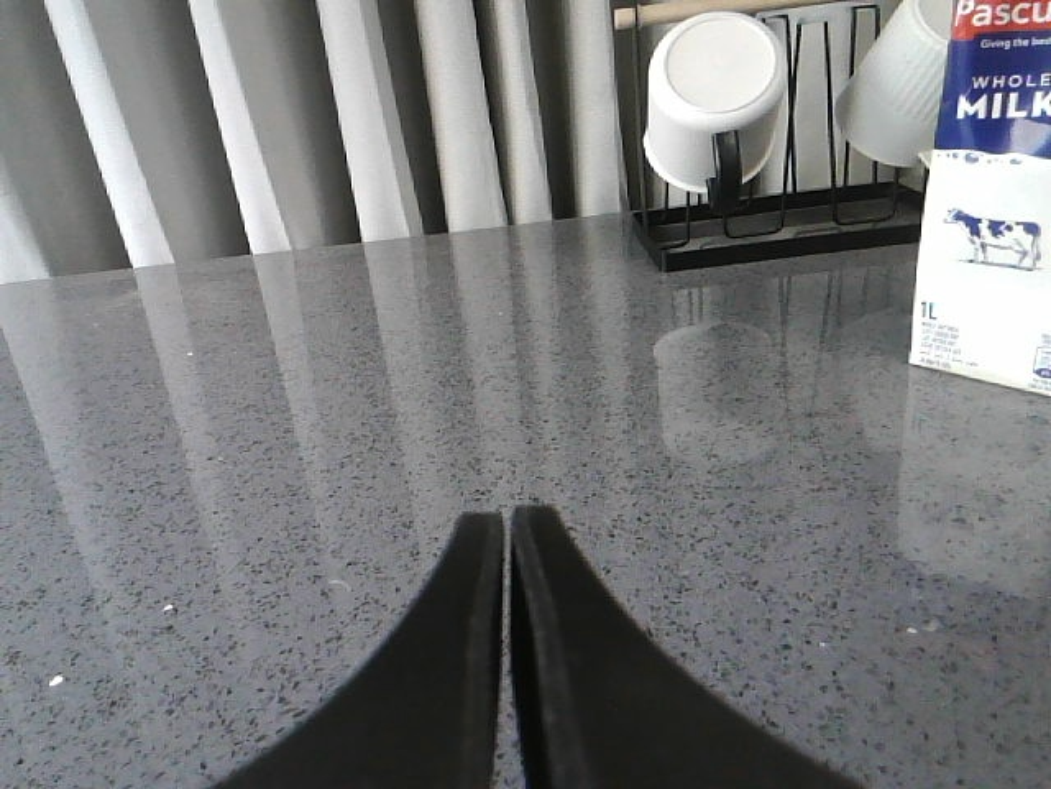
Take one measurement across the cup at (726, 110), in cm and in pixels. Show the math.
Physical span: about 8.4 cm
Edges: (648, 105), (777, 114)
Span in the image = sqrt((777 - 648)^2 + (114 - 105)^2) = 129 px
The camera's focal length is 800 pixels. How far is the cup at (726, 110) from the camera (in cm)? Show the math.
Distance from the camera = focal length * physical span / span in the image = 800 * 8.4 / 129 = 52.1 cm
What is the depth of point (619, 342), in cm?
48.1
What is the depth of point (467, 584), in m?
0.089
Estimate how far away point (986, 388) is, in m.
0.378
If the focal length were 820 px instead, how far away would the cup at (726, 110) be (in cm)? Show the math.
Distance from the camera = focal length * physical span / span in the image = 820 * 8.4 / 129 = 53.4 cm
